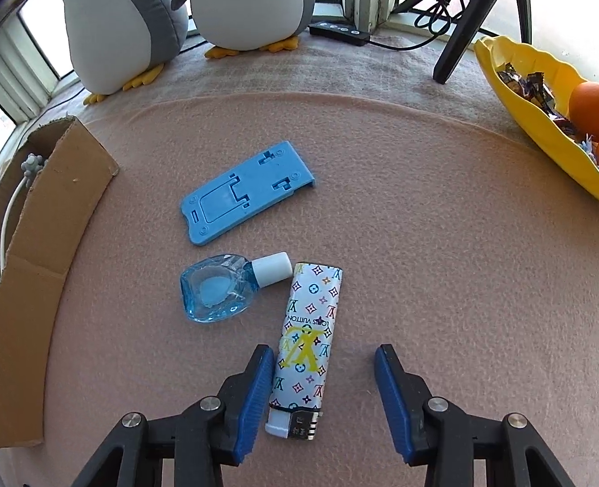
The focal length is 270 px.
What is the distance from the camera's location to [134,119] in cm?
22.0

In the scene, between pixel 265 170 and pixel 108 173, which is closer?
pixel 265 170

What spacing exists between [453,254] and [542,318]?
7.2cm

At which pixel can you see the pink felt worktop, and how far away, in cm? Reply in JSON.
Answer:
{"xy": [456, 283], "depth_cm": 12.6}

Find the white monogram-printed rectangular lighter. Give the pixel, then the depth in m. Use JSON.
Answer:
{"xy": [307, 350], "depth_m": 0.111}

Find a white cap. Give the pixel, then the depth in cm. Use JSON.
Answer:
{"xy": [273, 269], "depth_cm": 12.8}

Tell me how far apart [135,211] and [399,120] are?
0.642 ft

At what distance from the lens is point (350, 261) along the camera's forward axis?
0.451 feet

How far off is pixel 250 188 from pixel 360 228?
66mm

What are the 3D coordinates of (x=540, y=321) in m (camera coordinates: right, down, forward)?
(0.140, 0.040, 0.109)

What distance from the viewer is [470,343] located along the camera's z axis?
4.44 inches

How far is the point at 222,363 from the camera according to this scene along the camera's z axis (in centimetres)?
12.4

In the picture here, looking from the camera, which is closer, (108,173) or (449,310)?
(449,310)

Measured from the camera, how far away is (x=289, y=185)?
0.152 meters

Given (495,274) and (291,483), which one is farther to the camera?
(495,274)

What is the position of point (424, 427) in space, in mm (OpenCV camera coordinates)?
(36, 53, 61)

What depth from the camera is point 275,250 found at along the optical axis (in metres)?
0.145

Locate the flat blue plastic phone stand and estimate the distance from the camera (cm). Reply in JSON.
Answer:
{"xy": [244, 192], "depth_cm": 15.5}

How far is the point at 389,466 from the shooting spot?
94mm

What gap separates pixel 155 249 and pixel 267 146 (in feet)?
0.318

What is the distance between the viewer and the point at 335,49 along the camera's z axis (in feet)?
0.756
